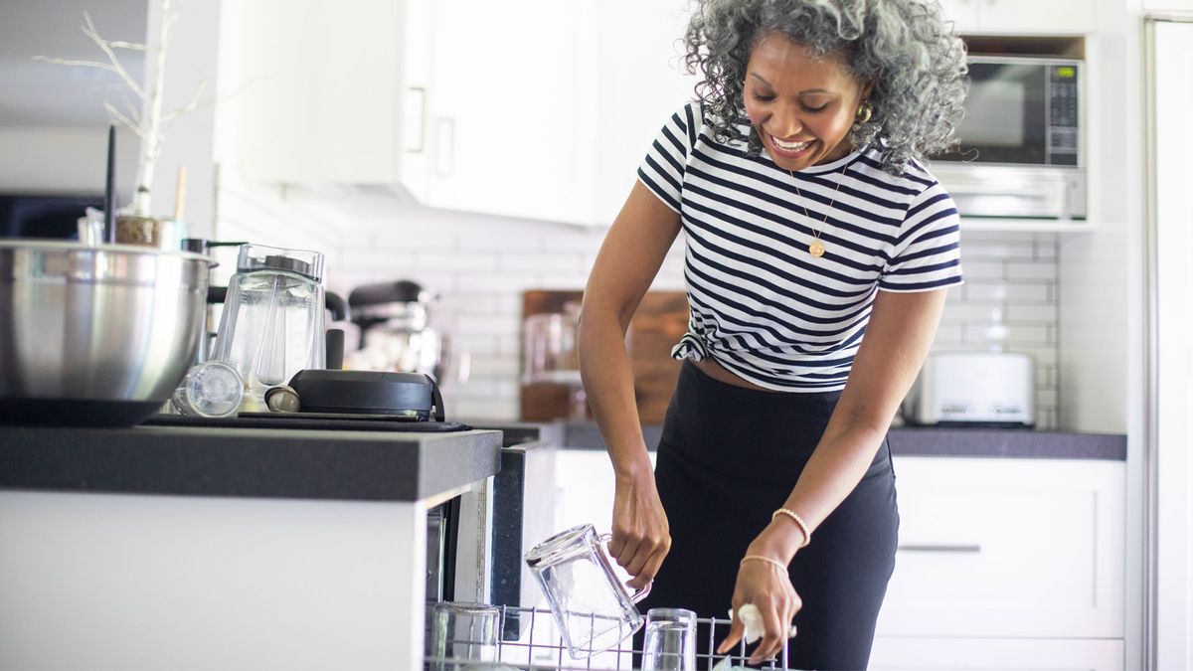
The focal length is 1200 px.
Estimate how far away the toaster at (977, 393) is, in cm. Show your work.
Endpoints: (905, 400), (1035, 400)
True span ≈ 30.7 cm
Span in pixels = 1035 − 905 = 130 px
Depth = focal length × true span ÷ span in pixels = 1200 × 30.7 ÷ 130 = 283.4 cm
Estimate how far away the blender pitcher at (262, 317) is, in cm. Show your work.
Endpoints: (266, 245), (266, 412)
True span ≈ 18.6 cm
Span in pixels = 412 − 245 = 167 px
Depth = focal length × true span ÷ span in pixels = 1200 × 18.6 ÷ 167 = 133.7 cm
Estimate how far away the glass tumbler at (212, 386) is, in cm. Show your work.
Endpoints: (174, 392), (244, 392)
True span ≈ 6.8 cm
Span in pixels = 244 − 174 = 70 px
Depth = focal length × true span ÷ span in pixels = 1200 × 6.8 ÷ 70 = 116.6 cm
